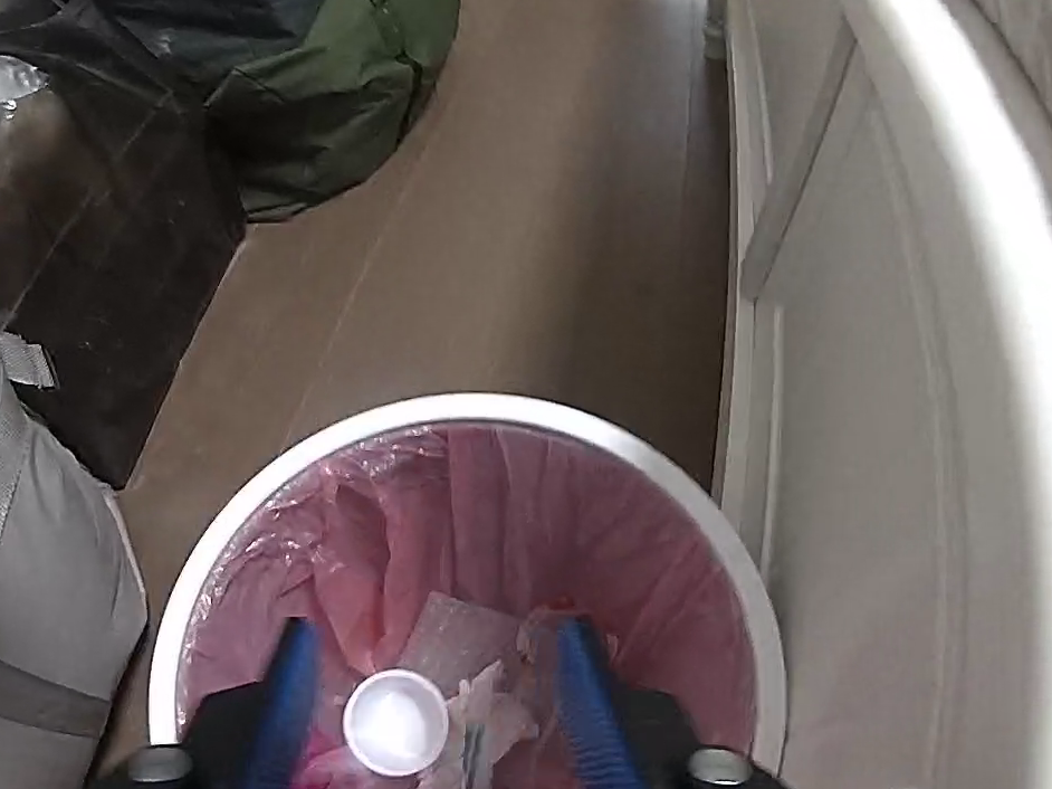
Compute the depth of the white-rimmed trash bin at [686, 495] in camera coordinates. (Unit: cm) It's about 28.2 cm away.
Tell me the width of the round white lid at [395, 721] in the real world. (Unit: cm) 7.0 cm, roughly.
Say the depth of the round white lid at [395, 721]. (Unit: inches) Looks like 16.8 in.
